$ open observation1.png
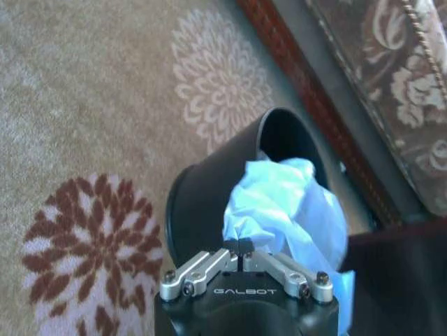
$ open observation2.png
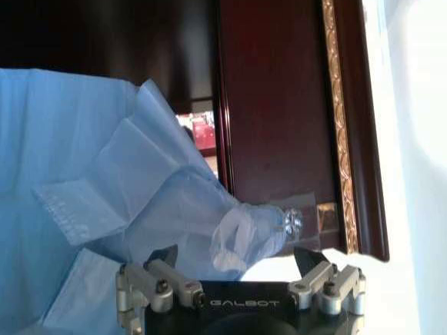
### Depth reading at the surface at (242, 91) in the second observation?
around 308 mm

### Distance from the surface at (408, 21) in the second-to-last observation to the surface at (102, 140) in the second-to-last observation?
around 759 mm

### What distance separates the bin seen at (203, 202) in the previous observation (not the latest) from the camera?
around 393 mm

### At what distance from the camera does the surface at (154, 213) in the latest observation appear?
around 257 mm

